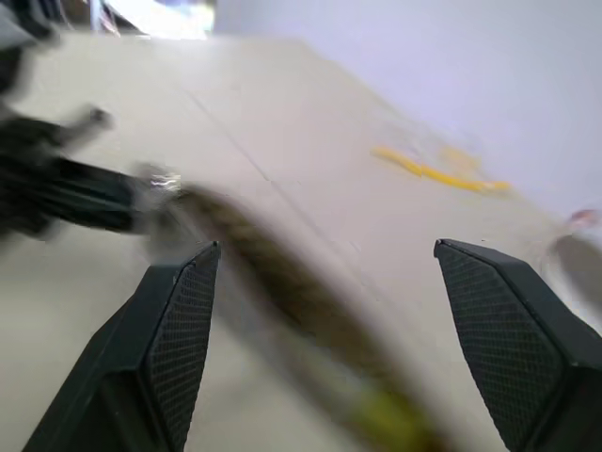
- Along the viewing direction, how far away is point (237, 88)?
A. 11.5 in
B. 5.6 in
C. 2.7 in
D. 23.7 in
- D
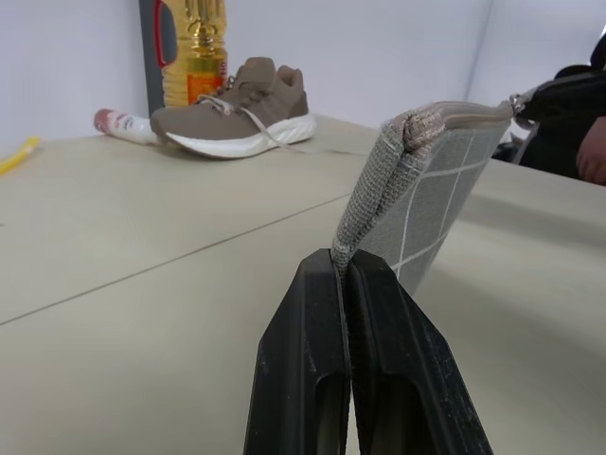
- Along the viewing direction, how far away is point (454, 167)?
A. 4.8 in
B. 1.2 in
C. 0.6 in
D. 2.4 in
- A
